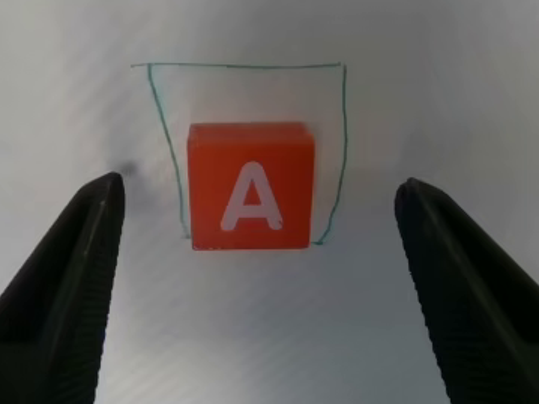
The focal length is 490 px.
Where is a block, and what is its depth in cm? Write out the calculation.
Pixel: (251, 186)
Opposite edges: (189, 185), (313, 185)
Size in pixels = 313 - 189 = 124 px
Real size ≈ 2.9 cm
Distance from the camera = focal length · real size / size in pixels = 490 · 2.9 / 124 = 11.5 cm
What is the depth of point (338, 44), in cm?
11.6
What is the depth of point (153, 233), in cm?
13.7
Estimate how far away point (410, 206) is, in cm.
11.8
